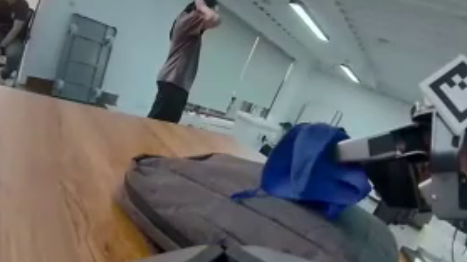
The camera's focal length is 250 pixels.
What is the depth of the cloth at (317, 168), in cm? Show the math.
True size ≈ 12.4 cm
Edges: (267, 157), (368, 181)
Size in the image = √((368 − 267)² + (181 − 157)²) = 104 px
Depth = focal length × true size / size in the image = 250 × 12.4 / 104 = 29.8 cm
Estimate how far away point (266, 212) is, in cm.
26.3
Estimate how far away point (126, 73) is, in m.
3.718
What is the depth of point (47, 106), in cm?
61.8
